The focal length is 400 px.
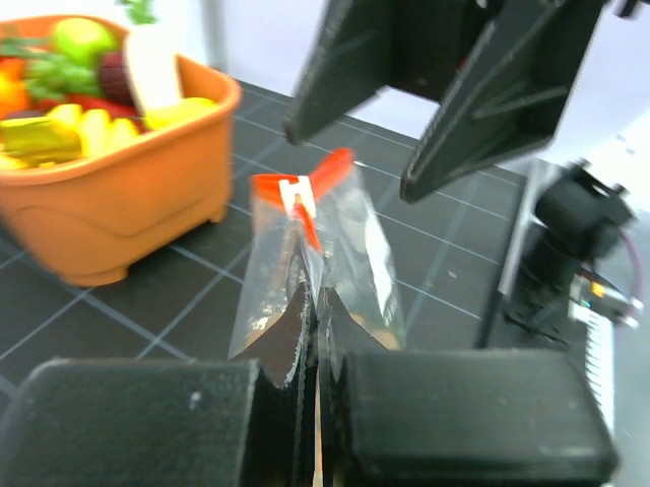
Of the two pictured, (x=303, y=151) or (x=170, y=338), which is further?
(x=303, y=151)

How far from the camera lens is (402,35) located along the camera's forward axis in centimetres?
19.6

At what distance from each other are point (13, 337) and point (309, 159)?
0.455m

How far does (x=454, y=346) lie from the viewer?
43.1 centimetres

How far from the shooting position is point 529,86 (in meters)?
0.157

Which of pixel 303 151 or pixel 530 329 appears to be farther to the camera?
pixel 303 151

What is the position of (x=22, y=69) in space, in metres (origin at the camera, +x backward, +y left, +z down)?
(-0.481, 0.369, -0.215)

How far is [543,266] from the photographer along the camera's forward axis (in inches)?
18.81

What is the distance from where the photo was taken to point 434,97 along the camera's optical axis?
0.205m

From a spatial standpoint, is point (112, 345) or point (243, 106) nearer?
point (112, 345)

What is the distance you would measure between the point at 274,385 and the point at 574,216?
1.476 feet

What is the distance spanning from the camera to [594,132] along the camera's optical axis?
0.661m

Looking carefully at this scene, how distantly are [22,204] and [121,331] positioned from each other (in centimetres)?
14.9

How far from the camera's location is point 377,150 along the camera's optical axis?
700 millimetres

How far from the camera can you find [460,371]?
3.3 centimetres

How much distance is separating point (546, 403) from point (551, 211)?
458 mm

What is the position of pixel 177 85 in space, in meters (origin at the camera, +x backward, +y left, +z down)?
(-0.497, 0.187, -0.201)

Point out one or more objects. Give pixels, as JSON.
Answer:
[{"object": "zip-top bag", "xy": [350, 254]}]
